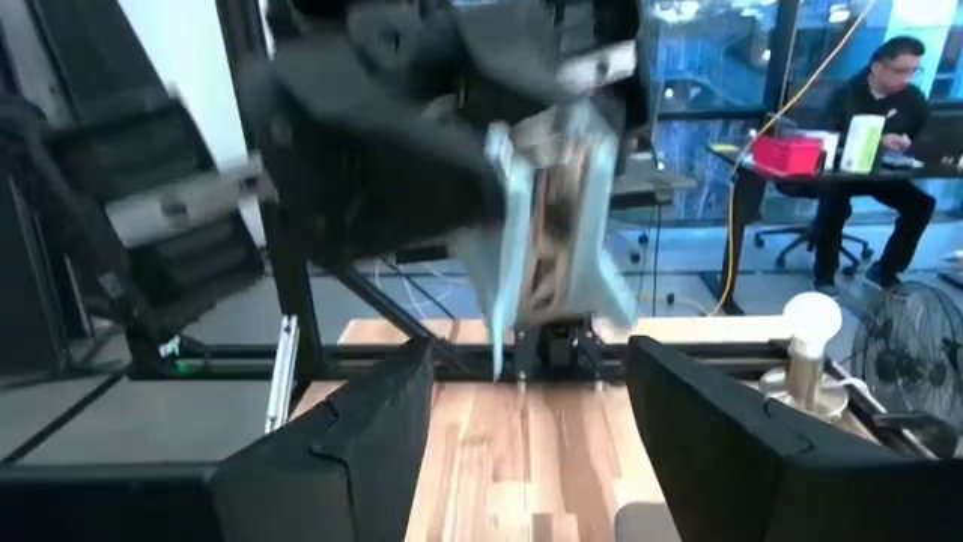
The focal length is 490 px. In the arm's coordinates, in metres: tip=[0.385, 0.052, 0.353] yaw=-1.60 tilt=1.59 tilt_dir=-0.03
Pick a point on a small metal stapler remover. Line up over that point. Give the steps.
Small metal stapler remover: at (548, 213)
Spot straight below the gripper: (537, 353)
Gap right in the image: about 0.003 m
Gap up in the image: about -0.001 m
Image right, in the arm's axes = (cos(yaw), sin(yaw)) = (cos(-1.60), sin(-1.60)) = (-0.029, -1.000)
Image up, in the arm's axes = (-sin(yaw), cos(yaw)) = (1.000, -0.029)
Move = gap right * image right + gap up * image up = 0.003 * (-0.029, -1.000) + (-0.001) * (1.000, -0.029) = (-0.001, -0.003) m
Goal = tip + move = (0.385, 0.052) + (-0.001, -0.003) = (0.384, 0.049) m
Length of the move = sqrt((-0.001)^2 + (-0.003)^2) = 0.003 m
Lined up to begin with (within 0.02 m)? 0.003 < 0.02, so yes
